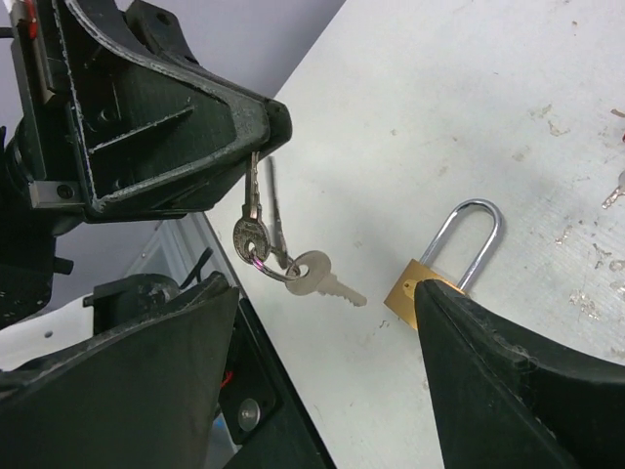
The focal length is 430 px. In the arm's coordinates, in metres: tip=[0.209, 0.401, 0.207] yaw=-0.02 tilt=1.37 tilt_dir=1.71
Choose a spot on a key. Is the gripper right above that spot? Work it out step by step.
Key: pixel (250, 234)
Going straight down, the gripper lands at: (508, 358)
Gap right in the picture ≈ -0.017 m
Gap up in the picture ≈ 0.018 m
Picture right, in the arm's axes = (cos(yaw), sin(yaw)) = (cos(-0.02), sin(-0.02)) = (1.000, -0.020)
Picture up, in the arm's axes = (-sin(yaw), cos(yaw)) = (0.020, 1.000)
Move = gap right · picture right + gap up · picture up = -0.017 · (1.000, -0.020) + 0.018 · (0.020, 1.000) = (-0.017, 0.018) m
New position = tip + move = (0.209, 0.401) + (-0.017, 0.018) = (0.192, 0.419) m
Distance to move = √((-0.017)² + 0.018²) = 0.025 m
Lined up (within 0.02 m)? 0.025 ≥ 0.02, so no
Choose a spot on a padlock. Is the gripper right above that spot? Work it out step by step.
Padlock: pixel (399, 302)
Going straight down, the gripper lands at: (508, 358)
Gap right in the picture ≈ -0.075 m
Gap up in the picture ≈ 0.052 m
Picture right, in the arm's axes = (cos(yaw), sin(yaw)) = (cos(-0.02), sin(-0.02)) = (1.000, -0.020)
Picture up, in the arm's axes = (-sin(yaw), cos(yaw)) = (0.020, 1.000)
Move = gap right · picture right + gap up · picture up = -0.075 · (1.000, -0.020) + 0.052 · (0.020, 1.000) = (-0.074, 0.053) m
New position = tip + move = (0.209, 0.401) + (-0.074, 0.053) = (0.135, 0.454) m
Distance to move = √((-0.074)² + 0.053²) = 0.091 m
Lined up (within 0.02 m)? 0.091 ≥ 0.02, so no
